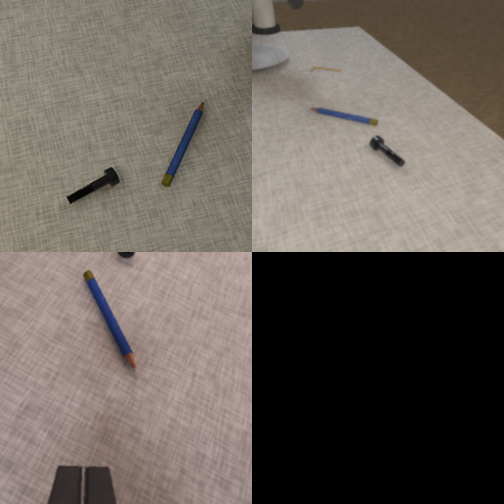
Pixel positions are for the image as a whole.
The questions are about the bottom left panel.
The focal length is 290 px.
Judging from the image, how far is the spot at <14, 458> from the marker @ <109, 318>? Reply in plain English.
Estimated: 16.9 centimeters.
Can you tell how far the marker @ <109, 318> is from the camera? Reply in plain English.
Approximately 31.5 centimeters.
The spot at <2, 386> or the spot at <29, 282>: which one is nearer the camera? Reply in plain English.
The nearer one is the spot at <2, 386>.
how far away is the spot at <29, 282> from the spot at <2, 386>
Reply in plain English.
12.9 centimeters or so.
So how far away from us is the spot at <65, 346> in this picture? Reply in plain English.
About 29.9 centimeters.
